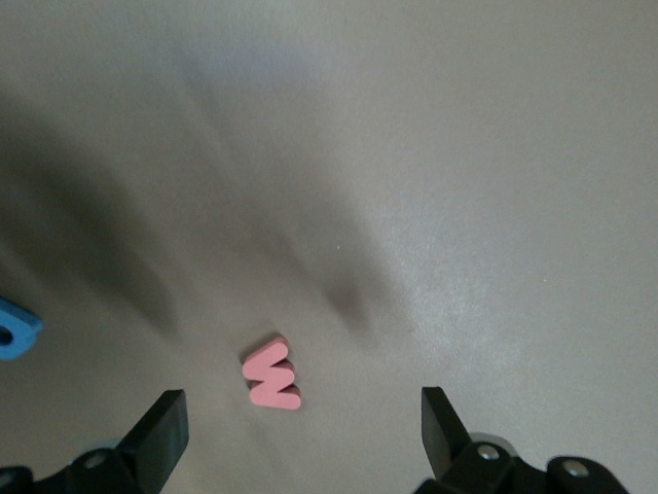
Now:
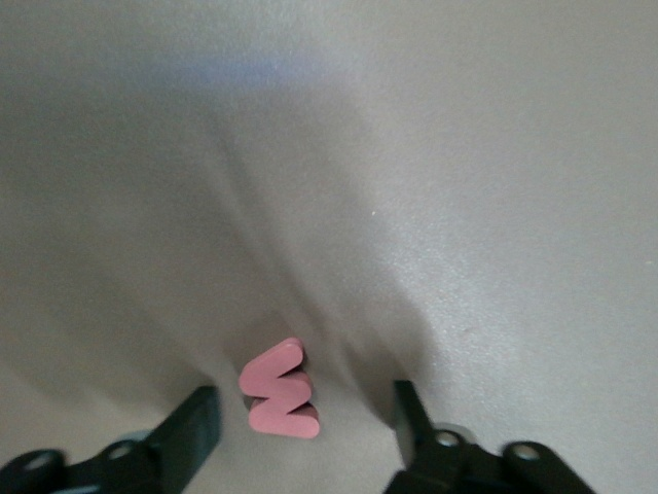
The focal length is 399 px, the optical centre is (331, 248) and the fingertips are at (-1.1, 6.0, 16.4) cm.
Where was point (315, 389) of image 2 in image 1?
[298, 374]
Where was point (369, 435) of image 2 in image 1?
[339, 406]
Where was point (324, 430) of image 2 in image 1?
[305, 403]
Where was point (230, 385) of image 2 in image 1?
[236, 372]
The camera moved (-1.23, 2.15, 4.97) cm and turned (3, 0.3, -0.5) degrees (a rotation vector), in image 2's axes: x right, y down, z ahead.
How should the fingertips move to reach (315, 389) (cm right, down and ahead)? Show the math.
Match in image 1: (298, 374)
Lens distortion: small
Without the rotation = (298, 374) rotated by (-3, -0.3, 0.5) degrees = (294, 397)
Parallax in x = 294 - 315 = -21 px
Pixels from centre = 294 - 331 = -37 px
Depth = (focal length * move right - pixels from centre * move ahead) / parallax = (399 * (-1.23) - (-37) * 4.97) / (-21) = (-490.77 - (-183.89)) / (-21) = -306.88 / (-21) = 14.6 cm
Right of the camera = (x - centre x) * depth / focal length = (315 - 331) * 14.6 / 399 = -0.6 cm
Down from the camera = (y - centre y) * depth / focal length = (389 - 248) * 14.6 / 399 = 5.2 cm
From the fingertips = (right, down, depth) - fingertips = (-0.6, 5.2, 14.6) - (-1.1, 6.0, 16.4) = (0.5, -0.8, -1.8) cm
Is that point where the fingertips would close? yes
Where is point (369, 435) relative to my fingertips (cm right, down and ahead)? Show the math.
Match in image 1: (339, 406)
Lens distortion: small
Without the rotation = (339, 406) rotated by (-3, -0.3, 0.5) degrees = (336, 431)
Parallax in x = 336 - 369 = -33 px
Pixels from centre = 336 - 331 = 5 px
Depth = (focal length * move right - pixels from centre * move ahead) / parallax = (399 * (-1.23) - 5 * 4.97) / (-33) = (-490.77 - 24.85) / (-33) = -515.62 / (-33) = 15.6 cm
Right of the camera = (x - centre x) * depth / focal length = (369 - 331) * 15.6 / 399 = 1.5 cm
Down from the camera = (y - centre y) * depth / focal length = (435 - 248) * 15.6 / 399 = 7.3 cm
From the fingertips = (right, down, depth) - fingertips = (1.5, 7.3, 15.6) - (-1.1, 6.0, 16.4) = (2.6, 1.3, -0.8) cm
Is that point where the fingertips would close? maybe
